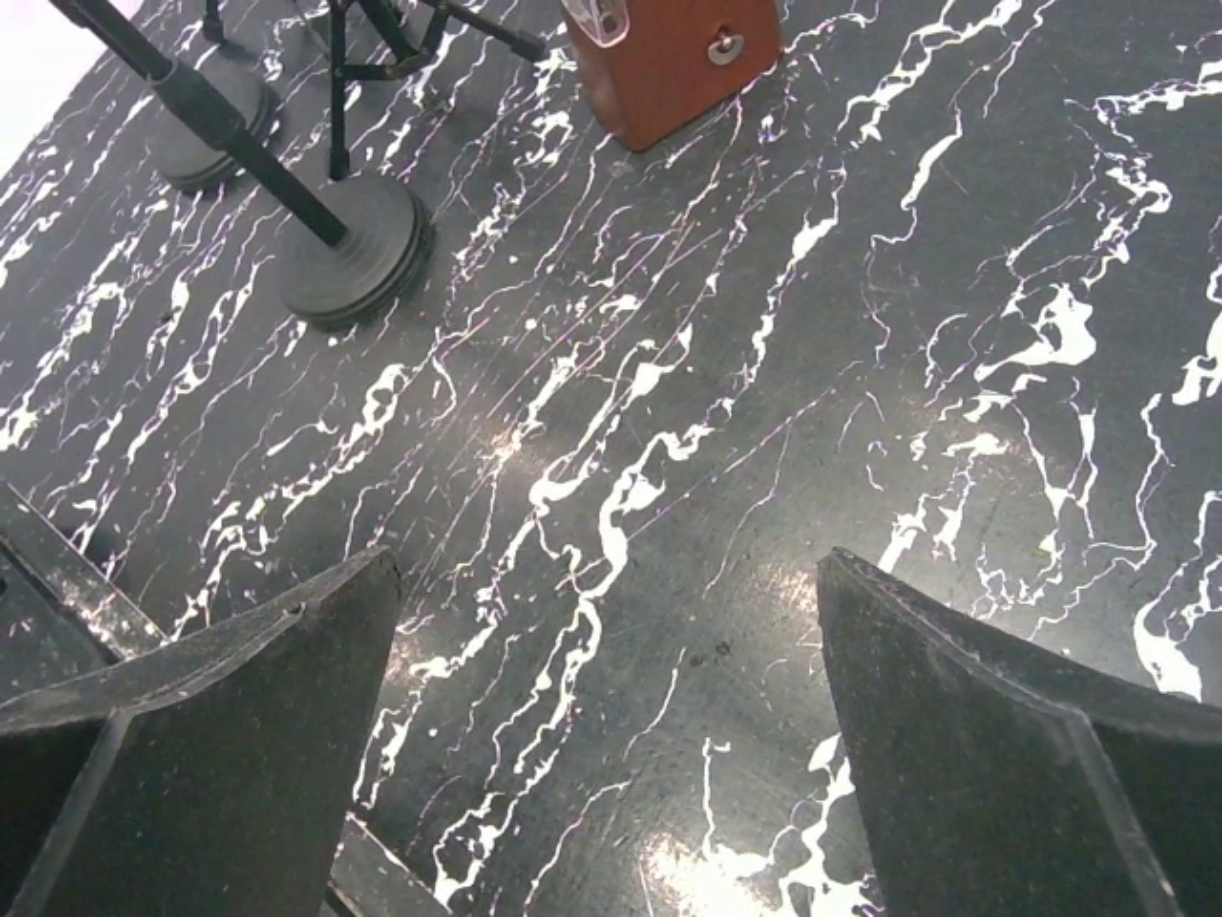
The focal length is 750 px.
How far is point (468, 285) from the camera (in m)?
0.444
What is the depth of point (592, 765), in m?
0.323
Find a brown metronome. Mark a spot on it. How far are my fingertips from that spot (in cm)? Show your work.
Where the fingertips would meet: at (604, 566), depth ≈ 14.9 cm
Brown metronome: at (659, 62), depth ≈ 39.8 cm
Forward = object depth − fingertip depth = 39.8 − 14.9 = 24.9 cm
Right of the fingertips ≈ 2.7 cm
Down from the fingertips ≈ -23.6 cm
Straight-line distance = √(forward² + right² + down²) = √(24.9² + 2.7² + (-23.6)²) = 34.4 cm
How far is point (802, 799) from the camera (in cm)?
29.2
